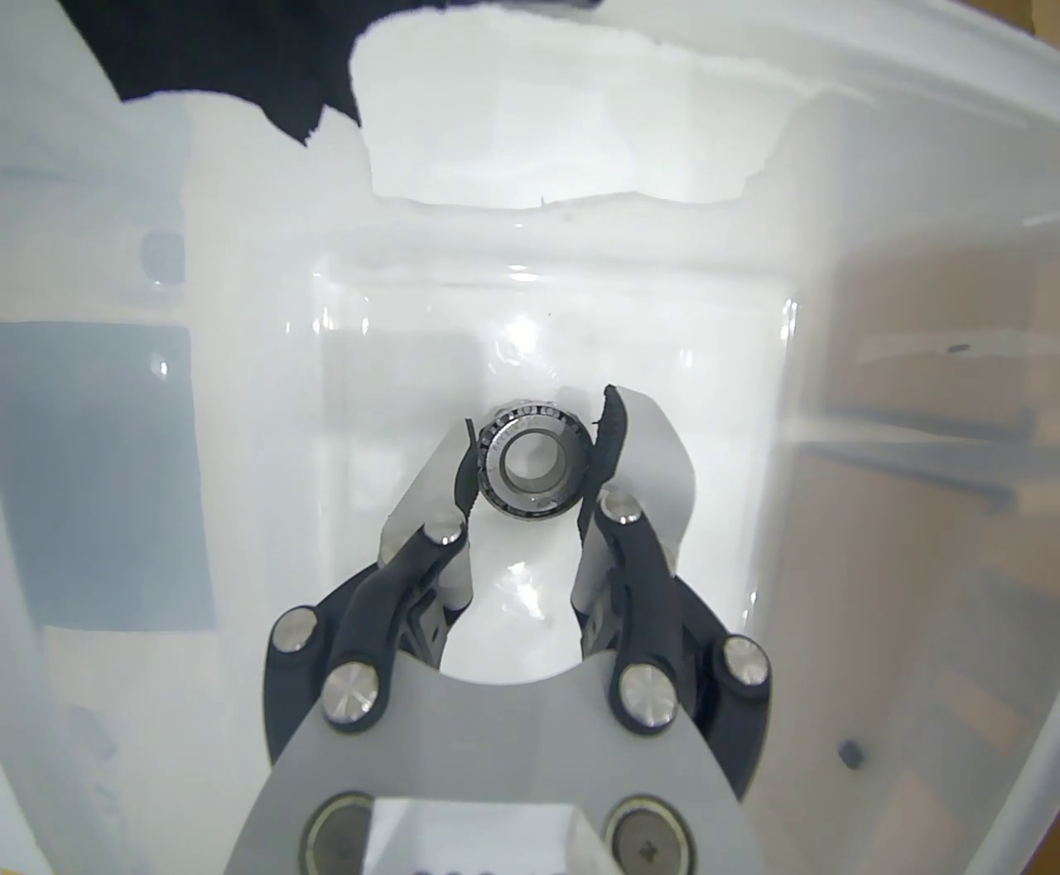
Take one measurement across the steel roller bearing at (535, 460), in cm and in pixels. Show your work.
Physical size ≈ 3.7 cm
Opposite edges: (535, 401), (535, 519)
Apparent size = 519 - 401 = 118 px
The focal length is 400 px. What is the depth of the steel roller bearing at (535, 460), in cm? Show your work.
Distance = focal length * physical size / apparent size = 400 * 3.7 / 118 = 12.5 cm
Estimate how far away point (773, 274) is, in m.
0.137
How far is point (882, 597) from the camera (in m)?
0.107
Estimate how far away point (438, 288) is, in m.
0.131
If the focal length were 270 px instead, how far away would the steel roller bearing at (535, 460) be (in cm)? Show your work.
Distance = focal length * physical size / apparent size = 270 * 3.7 / 118 = 8.5 cm
